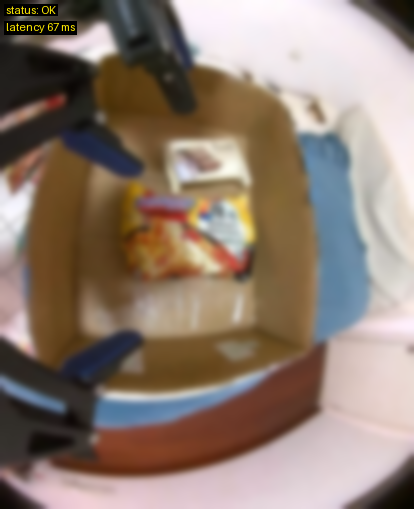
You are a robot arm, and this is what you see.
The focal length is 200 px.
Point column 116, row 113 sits 20.5 centimeters from the camera.
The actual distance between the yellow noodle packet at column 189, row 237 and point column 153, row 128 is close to 15.6 centimeters.
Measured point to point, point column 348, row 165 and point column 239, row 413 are 175.1 centimeters apart.
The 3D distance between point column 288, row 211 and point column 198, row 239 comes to 10.6 centimeters.
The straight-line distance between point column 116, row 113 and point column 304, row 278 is 31.0 centimeters.
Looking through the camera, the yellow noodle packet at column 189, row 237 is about 19.2 centimeters away.
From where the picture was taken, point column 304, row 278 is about 18.1 centimeters away.
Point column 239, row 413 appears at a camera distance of 96.4 centimeters.
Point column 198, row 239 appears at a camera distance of 19.5 centimeters.
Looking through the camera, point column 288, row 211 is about 20.1 centimeters away.
